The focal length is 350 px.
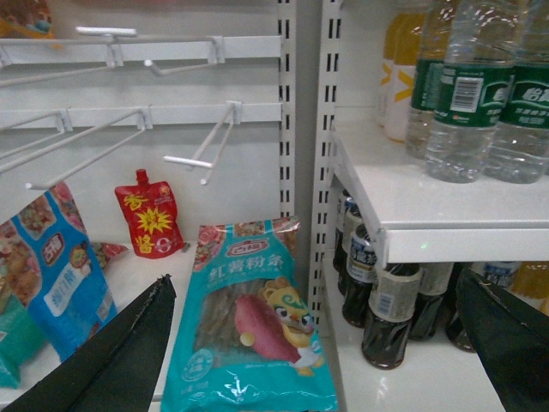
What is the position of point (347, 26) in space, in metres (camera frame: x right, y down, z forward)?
(0.104, -0.293, 0.534)

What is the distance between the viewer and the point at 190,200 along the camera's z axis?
67.2cm

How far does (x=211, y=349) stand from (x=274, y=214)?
325 millimetres

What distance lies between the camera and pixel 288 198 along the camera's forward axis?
0.694m

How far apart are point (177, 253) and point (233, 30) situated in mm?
409

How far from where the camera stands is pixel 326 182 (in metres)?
0.668

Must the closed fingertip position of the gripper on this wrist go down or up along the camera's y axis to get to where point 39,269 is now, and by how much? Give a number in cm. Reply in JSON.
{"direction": "down", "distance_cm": 3.7}

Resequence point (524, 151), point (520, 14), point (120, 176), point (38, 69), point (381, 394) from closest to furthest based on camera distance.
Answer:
1. point (520, 14)
2. point (524, 151)
3. point (381, 394)
4. point (38, 69)
5. point (120, 176)

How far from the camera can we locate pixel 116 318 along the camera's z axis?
0.080 metres

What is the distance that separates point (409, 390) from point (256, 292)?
254mm

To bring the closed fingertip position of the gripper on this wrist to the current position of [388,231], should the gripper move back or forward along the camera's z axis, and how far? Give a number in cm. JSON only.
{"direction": "forward", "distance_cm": 19.5}

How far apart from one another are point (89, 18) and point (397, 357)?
66.8 cm

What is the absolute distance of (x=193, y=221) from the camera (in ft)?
2.278

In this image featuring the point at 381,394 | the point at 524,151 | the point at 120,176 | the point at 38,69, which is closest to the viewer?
the point at 524,151

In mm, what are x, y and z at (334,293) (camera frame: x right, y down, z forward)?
(100, 148, 652)

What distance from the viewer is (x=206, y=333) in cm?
46.5

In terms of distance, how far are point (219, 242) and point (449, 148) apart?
44.3 cm

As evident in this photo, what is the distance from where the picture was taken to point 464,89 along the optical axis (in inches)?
12.71

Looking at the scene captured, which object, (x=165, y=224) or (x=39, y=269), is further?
(x=165, y=224)

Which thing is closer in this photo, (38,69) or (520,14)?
(520,14)

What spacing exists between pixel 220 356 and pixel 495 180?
1.235 feet

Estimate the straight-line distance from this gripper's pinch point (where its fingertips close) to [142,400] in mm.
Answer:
50

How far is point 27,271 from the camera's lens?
1.182 ft

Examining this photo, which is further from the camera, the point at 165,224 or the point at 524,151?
the point at 165,224

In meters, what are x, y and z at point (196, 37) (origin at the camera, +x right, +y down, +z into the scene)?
(-0.123, -0.262, 0.507)

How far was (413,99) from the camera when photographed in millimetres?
415

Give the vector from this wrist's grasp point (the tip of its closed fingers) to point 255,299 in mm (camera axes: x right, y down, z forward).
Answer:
(-45, 98, 390)
